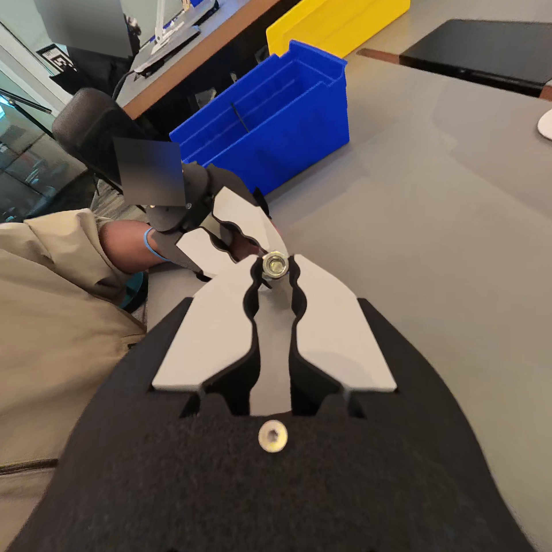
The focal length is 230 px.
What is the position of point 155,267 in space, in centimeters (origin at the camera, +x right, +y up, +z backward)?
(-22.9, 1.6, -43.9)

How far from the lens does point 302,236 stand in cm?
31.5

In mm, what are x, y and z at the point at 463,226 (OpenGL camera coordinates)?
(186, 49, -229)

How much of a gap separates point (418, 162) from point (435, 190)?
54 mm

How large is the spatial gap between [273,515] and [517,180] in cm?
33.1

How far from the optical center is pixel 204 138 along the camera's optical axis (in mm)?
474

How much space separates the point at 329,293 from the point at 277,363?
17.2 cm

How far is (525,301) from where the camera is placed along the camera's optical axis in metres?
0.181

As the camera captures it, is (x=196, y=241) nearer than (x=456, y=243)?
Yes

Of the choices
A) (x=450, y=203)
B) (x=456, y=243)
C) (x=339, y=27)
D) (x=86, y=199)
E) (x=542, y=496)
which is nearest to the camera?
(x=542, y=496)

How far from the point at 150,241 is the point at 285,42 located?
466 millimetres

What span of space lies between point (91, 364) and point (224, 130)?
1.547 ft

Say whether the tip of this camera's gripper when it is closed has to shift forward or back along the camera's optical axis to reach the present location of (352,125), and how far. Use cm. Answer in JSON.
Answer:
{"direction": "forward", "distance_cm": 23.9}

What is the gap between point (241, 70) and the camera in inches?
25.62

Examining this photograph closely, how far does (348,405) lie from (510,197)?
283 mm

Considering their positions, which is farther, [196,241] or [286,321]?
[286,321]

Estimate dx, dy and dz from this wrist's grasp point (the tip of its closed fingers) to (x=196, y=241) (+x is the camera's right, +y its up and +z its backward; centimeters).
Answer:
(-6.7, 2.0, -5.2)

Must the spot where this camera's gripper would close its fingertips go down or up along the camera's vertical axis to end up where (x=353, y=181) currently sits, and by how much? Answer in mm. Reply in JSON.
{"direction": "up", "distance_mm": 123}

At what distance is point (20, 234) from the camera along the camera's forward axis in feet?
1.151

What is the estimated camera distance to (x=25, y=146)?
325.9cm

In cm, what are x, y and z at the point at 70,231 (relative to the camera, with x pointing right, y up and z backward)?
(-33.6, 7.3, -37.8)

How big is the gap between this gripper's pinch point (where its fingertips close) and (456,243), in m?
0.194

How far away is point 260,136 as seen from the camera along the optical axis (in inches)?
12.22

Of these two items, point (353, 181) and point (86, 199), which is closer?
point (353, 181)

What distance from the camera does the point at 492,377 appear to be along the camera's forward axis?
169mm

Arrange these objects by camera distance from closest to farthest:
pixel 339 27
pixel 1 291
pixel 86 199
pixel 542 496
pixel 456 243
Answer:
pixel 542 496 → pixel 456 243 → pixel 1 291 → pixel 339 27 → pixel 86 199

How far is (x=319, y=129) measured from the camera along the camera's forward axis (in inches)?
13.05
